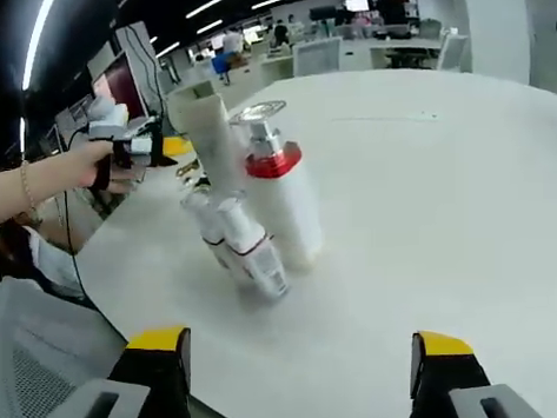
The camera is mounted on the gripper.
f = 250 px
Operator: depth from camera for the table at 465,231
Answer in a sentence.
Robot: Its depth is about 22.5 centimetres.
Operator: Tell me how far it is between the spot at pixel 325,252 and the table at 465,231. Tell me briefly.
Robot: Close to 16.9 centimetres.
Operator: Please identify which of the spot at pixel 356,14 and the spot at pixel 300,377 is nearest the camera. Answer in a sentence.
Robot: Pretty sure it's the spot at pixel 300,377.
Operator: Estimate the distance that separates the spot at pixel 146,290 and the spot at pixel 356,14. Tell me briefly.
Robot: ~544.9 centimetres
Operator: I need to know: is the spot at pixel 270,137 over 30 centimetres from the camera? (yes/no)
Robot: no
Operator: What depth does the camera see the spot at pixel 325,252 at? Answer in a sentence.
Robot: It's roughly 26.9 centimetres from the lens.
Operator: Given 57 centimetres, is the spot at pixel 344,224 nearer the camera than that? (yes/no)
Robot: yes
